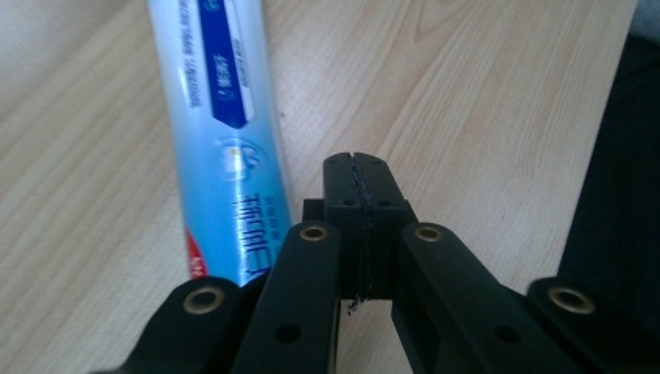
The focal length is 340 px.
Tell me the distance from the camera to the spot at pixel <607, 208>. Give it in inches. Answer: 6.1 inches
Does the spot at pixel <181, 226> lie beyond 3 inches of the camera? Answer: Yes
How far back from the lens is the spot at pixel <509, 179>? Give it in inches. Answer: 6.0 inches
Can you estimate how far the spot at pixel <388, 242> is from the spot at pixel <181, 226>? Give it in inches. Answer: 3.5 inches
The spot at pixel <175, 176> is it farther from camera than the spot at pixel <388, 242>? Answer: Yes
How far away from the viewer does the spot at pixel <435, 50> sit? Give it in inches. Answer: 6.7 inches
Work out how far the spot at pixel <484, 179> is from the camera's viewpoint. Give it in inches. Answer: 6.0 inches
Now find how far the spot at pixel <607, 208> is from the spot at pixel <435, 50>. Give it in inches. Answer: 4.4 inches
